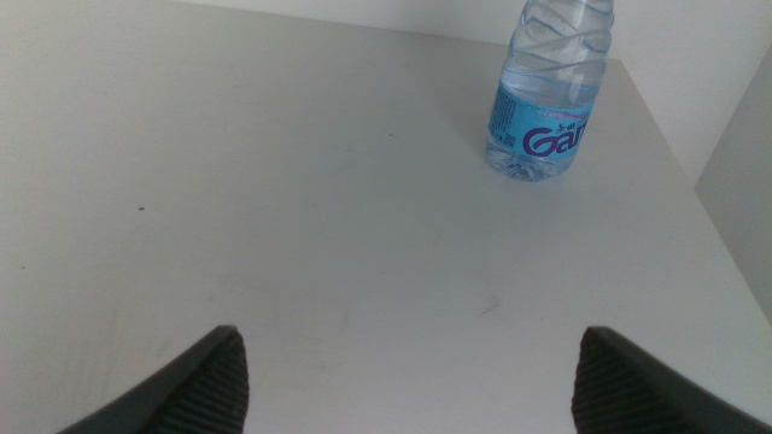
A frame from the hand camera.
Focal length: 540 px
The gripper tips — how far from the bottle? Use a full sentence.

Distance from the claw tips to the bottle is estimated at 0.279 metres.

